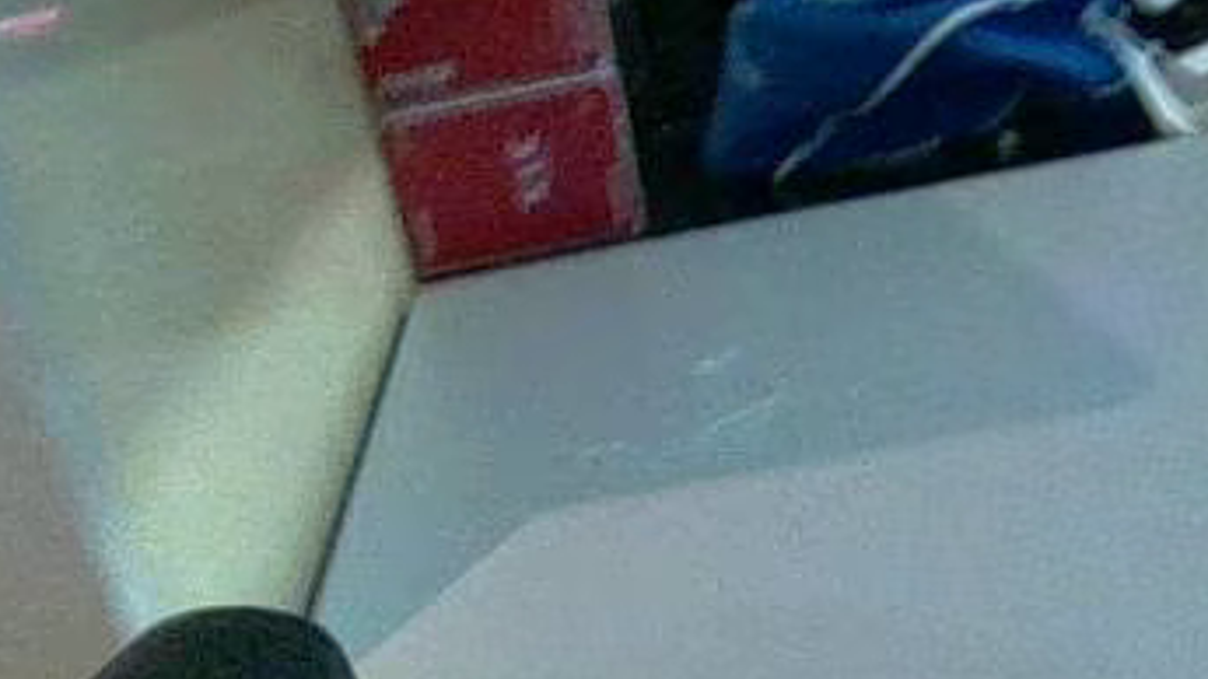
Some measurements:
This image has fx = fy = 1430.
need width of the red box at <516, 173>
Options: 3.4 inches | 10.0 inches | 5.8 inches | 2.0 inches
3.4 inches
How long is the red box at <516, 173> in reality?
Options: 2.6 inches | 5.1 inches
5.1 inches
how far away is the red box at <516, 173> from the camera in this shot
Options: 15.8 inches | 8.0 inches | 31.3 inches
31.3 inches
